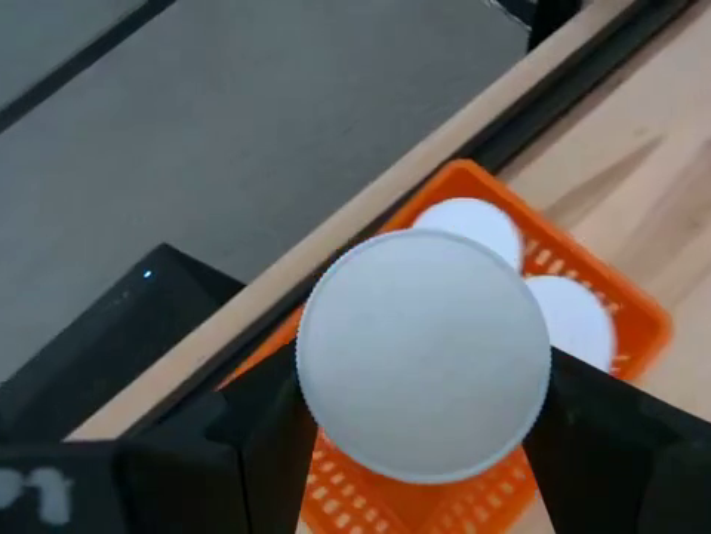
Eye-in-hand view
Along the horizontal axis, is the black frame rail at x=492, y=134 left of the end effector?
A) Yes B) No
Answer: B)
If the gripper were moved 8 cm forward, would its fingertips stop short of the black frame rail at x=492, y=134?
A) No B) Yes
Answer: B)
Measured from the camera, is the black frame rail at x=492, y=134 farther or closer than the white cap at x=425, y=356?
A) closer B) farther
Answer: B)
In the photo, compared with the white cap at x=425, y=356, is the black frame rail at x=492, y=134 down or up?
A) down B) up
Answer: B)
